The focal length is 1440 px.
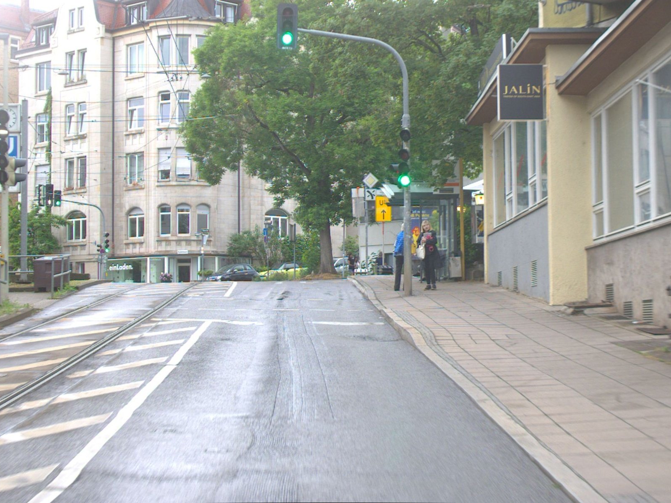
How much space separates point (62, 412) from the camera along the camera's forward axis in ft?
36.8

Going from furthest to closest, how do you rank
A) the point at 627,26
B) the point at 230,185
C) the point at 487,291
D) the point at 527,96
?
1. the point at 230,185
2. the point at 487,291
3. the point at 527,96
4. the point at 627,26

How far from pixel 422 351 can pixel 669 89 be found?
592 cm

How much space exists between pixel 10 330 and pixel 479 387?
30.7ft

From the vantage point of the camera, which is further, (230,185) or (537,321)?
(230,185)

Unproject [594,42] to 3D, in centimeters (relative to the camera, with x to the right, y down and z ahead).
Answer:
(459, -367, 2548)

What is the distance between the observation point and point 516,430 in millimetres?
10828

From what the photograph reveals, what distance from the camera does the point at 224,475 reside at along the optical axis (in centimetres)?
874

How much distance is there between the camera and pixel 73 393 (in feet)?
40.9

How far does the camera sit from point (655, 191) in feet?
70.8

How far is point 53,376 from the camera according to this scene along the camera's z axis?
14.3 m

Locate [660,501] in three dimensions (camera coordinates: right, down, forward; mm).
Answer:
(1748, 1339, 7761)

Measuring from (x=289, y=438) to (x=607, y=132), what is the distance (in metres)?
16.6

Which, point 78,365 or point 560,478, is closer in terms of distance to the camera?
point 560,478

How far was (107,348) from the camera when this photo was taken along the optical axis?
17775mm

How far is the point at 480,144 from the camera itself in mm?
36893

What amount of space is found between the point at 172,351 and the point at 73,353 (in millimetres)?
1153

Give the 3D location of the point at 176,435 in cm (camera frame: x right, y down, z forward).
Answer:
(-113, 130, 1022)

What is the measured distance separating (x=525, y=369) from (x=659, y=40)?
7477 mm

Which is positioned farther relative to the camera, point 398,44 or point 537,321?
point 398,44

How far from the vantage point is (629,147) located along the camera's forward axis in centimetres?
2551

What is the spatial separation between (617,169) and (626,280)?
219 cm

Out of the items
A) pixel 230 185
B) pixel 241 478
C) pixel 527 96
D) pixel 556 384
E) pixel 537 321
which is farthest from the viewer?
pixel 230 185
